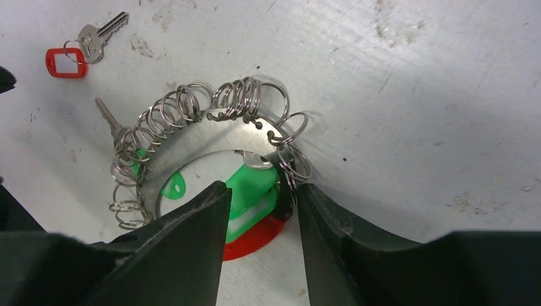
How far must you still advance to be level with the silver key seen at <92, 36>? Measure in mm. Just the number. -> 107
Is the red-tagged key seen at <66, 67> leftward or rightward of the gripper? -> left
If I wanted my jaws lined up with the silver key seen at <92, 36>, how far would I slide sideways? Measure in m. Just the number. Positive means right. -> -0.12
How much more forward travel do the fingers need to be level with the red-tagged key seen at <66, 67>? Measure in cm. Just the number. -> 11
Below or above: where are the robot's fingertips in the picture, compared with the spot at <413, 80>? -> below
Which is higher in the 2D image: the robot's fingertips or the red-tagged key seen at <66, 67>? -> the red-tagged key seen at <66, 67>
